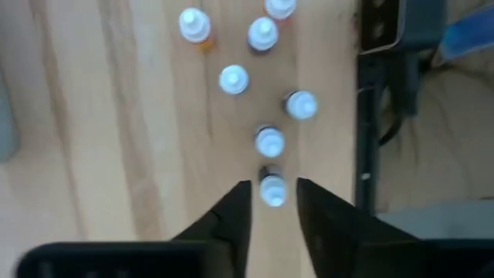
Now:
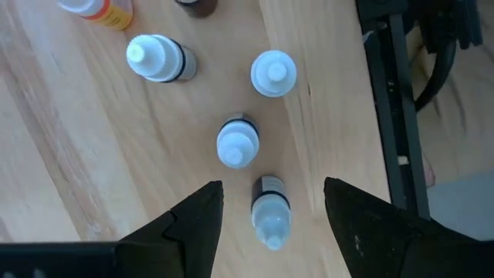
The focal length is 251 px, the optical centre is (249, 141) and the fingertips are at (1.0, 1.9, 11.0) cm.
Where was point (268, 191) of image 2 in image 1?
[274, 173]
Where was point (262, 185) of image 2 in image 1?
[270, 170]
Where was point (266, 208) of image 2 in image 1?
[273, 182]
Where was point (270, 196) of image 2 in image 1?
[275, 177]
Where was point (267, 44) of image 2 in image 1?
[296, 84]
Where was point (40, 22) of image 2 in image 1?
[147, 32]
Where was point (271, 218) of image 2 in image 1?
[275, 188]
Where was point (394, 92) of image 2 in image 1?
[368, 131]
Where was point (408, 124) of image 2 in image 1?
[373, 154]
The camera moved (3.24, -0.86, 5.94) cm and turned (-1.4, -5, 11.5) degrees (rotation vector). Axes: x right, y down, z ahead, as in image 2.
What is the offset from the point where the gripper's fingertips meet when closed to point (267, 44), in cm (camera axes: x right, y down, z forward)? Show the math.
Match in image 1: (296, 84)
Lens distortion: small
Corrected for the turn = (296, 84) rotated by (1.4, 5, -11.5) degrees = (306, 66)
Disparity in x = 306 − 267 = 39 px
Pixels from centre = 306 − 249 = 57 px
Depth = (focal length × move right − pixels from centre × move ahead) / disparity = (251 × 3.24 − 57 × 5.94) / 39 = (813.24 − 338.58) / 39 = 474.66 / 39 = 12.2 cm
Right of the camera = (x − centre x) × depth / focal length = (267 − 249) × 12.2 / 251 = 0.9 cm
Down from the camera = (y − centre y) × depth / focal length = (44 − 141) × 12.2 / 251 = -4.7 cm
Offset = (right, down, depth) − fingertips = (0.9, -4.7, 12.2) − (1.0, 1.9, 11.0) = (-0.1, -6.6, 1.2) cm
Between the fingers? no
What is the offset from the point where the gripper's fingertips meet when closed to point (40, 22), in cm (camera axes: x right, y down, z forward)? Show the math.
Match in image 1: (147, 32)
Lens distortion: small
Corrected for the turn = (147, 32) rotated by (1.4, 5, -11.5) degrees = (151, 48)
Disparity in x = 151 − 40 = 111 px
Pixels from centre = 151 − 249 = -98 px
Depth = (focal length × move right − pixels from centre × move ahead) / disparity = (251 × 3.24 − (-98) × 5.94) / 111 = (813.24 − (-582.12)) / 111 = 1395.36 / 111 = 12.6 cm
Right of the camera ≈ -10.6 cm
Down from the camera ≈ -6.1 cm
Offset = (right, down, depth) − fingertips = (-10.6, -6.1, 12.6) − (1.0, 1.9, 11.0) = (-11.6, -8.0, 1.6) cm
Between the fingers? no
